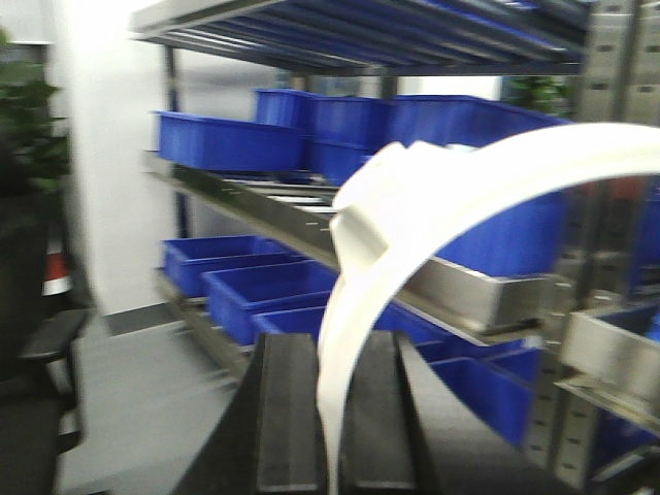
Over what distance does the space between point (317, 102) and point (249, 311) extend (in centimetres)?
95.4

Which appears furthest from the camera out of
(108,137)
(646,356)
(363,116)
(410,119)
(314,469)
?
(108,137)

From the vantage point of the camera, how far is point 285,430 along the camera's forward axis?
78 millimetres

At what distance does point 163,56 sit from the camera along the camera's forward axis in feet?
8.260

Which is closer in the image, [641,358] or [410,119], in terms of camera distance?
[641,358]

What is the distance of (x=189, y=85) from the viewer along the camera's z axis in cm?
264.0

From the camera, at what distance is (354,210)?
4.30 inches

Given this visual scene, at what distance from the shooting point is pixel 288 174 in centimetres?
220.8

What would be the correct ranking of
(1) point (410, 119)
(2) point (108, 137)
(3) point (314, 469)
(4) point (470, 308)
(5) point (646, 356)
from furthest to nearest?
(2) point (108, 137) > (1) point (410, 119) > (4) point (470, 308) > (5) point (646, 356) > (3) point (314, 469)

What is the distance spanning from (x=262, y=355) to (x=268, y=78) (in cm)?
290.9

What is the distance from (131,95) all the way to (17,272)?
1344 millimetres

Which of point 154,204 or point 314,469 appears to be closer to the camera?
point 314,469

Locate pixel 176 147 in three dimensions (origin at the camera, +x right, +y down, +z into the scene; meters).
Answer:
(-0.635, -0.338, 2.096)

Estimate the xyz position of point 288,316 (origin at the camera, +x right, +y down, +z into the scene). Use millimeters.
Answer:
(-154, 307, 1820)

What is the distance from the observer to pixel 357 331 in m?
0.091

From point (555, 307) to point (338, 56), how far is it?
1.599 m

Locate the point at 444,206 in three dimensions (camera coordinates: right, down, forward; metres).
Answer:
(0.020, -0.004, 0.092)

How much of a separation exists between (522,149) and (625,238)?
0.842 meters

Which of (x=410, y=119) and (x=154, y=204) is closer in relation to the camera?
(x=410, y=119)

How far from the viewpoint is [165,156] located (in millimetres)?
2204

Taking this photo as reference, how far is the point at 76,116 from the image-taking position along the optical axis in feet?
8.166

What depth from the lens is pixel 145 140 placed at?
2.605m

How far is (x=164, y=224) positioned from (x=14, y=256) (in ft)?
4.262
